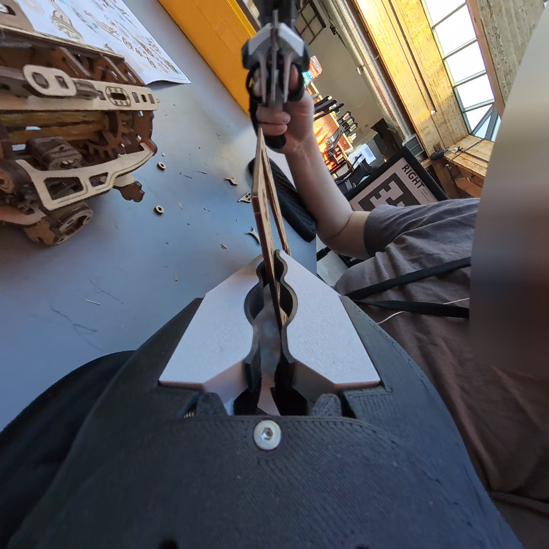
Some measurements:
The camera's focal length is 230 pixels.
1. Depth to the yellow bin at pixel (220, 44), please.
[A] 470 mm
[B] 124 mm
[C] 242 mm
[A]
2. What depth does the camera see the grey table at pixel (124, 267) at?
[A] 149 mm
[B] 305 mm
[A]
3. What's the depth of the printed instruction sheet at pixel (119, 35) in this frame?
[A] 139 mm
[B] 924 mm
[C] 261 mm
[D] 491 mm
[C]
